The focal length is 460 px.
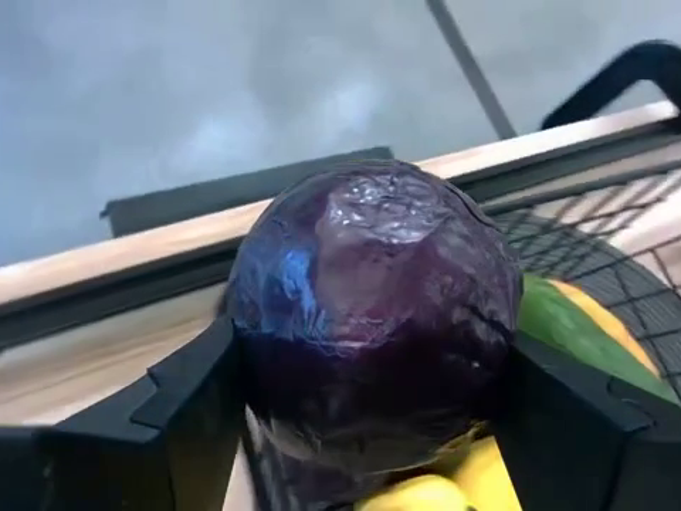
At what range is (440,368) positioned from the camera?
0.263 ft

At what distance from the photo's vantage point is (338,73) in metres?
1.463

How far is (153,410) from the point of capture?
61 millimetres

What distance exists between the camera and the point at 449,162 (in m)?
0.341

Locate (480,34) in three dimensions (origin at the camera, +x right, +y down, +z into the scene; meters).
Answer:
(0.506, -0.802, 1.678)

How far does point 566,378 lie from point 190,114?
53.64 inches

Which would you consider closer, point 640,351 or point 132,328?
point 132,328

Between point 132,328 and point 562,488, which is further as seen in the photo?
point 132,328

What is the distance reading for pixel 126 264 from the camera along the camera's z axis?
0.254 m

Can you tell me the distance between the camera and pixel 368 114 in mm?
1434

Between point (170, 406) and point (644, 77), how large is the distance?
1.662 feet

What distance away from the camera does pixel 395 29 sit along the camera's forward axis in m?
1.592

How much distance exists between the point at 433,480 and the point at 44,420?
0.198 meters

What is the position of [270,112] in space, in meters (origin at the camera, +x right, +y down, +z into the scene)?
(-0.208, -0.419, 1.350)

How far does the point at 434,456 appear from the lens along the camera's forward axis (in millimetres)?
92

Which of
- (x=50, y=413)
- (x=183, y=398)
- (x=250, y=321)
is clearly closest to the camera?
(x=183, y=398)

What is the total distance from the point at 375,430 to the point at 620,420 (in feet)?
0.127

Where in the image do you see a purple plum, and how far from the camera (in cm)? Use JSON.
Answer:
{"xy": [369, 307], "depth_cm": 7.8}
